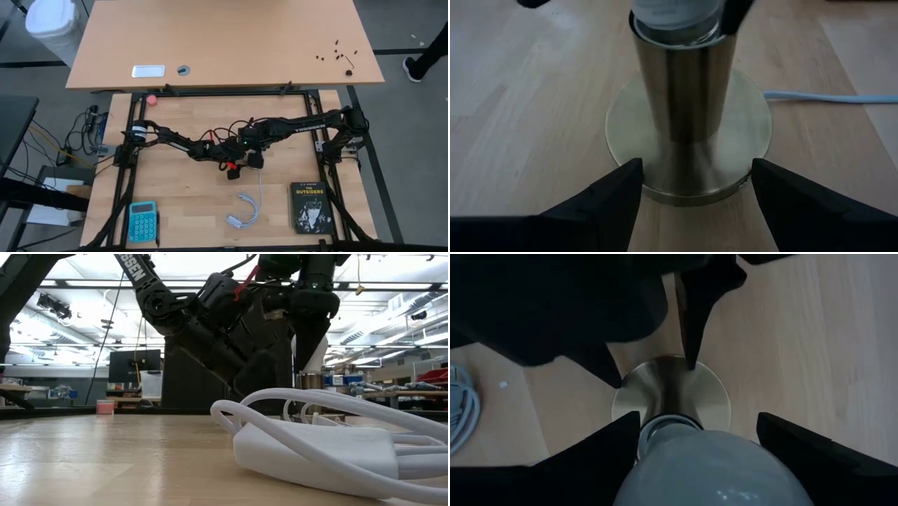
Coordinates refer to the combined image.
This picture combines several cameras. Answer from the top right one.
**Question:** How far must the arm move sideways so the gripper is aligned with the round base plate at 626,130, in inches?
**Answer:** 1.7 inches left

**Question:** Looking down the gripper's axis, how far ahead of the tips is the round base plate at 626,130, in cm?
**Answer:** roughly 4.2 centimetres

